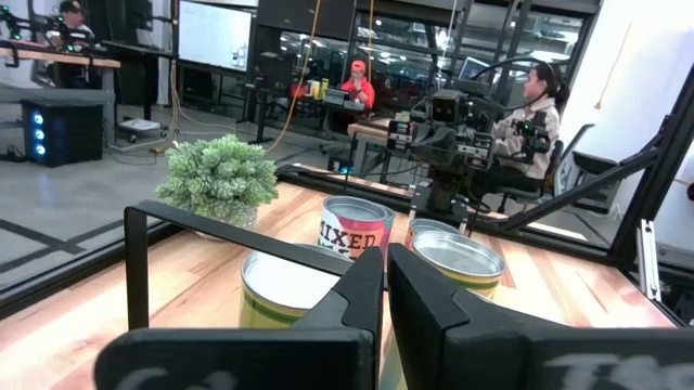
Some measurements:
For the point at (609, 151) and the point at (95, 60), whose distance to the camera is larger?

The point at (609, 151).

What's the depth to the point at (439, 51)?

4.08 metres.

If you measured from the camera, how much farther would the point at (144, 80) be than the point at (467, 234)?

3.40 metres.

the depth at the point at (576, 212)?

3.91 metres.

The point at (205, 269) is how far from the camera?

0.43 metres.

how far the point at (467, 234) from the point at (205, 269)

0.50 metres.

